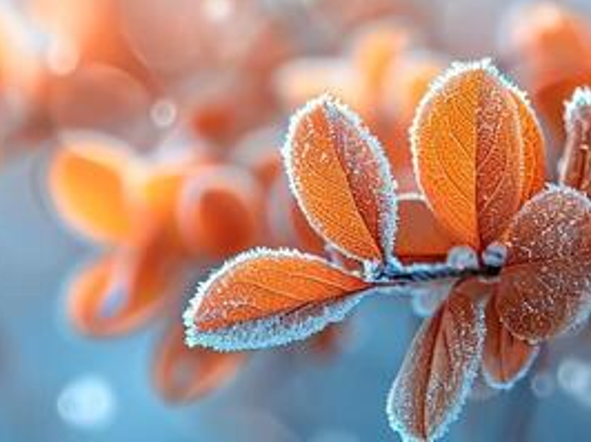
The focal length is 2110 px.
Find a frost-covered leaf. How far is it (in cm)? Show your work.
Location: (476, 152)
Opposite edges: (472, 63), (481, 247)
Size in pixels = √((481 - 472)² + (247 - 63)²) = 184 px
Real size ≈ 2.3 cm
Depth = focal length × real size / size in pixels = 2110 × 2.3 / 184 = 26.4 cm
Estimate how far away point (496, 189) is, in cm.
26.3
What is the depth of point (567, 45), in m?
0.362
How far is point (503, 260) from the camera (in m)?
0.268
